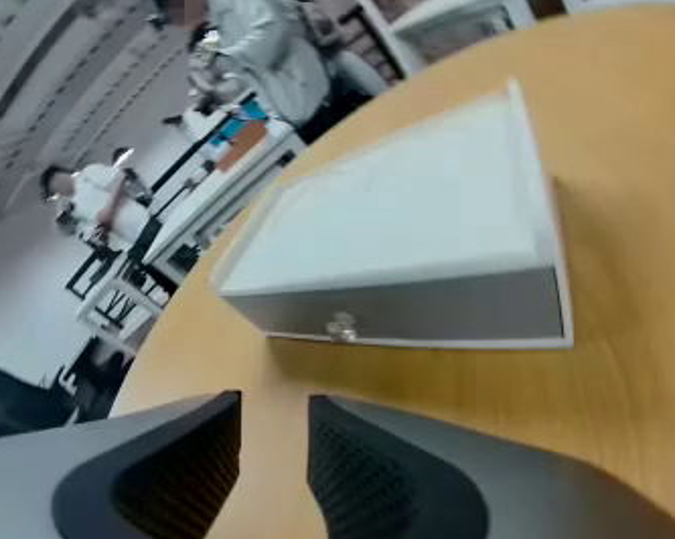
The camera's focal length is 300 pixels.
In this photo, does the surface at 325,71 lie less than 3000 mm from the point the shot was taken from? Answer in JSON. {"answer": true}
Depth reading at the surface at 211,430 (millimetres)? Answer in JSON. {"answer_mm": 85}
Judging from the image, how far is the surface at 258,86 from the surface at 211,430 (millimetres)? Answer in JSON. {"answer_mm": 1368}
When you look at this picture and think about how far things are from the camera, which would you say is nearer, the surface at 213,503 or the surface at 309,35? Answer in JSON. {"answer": "surface at 213,503"}
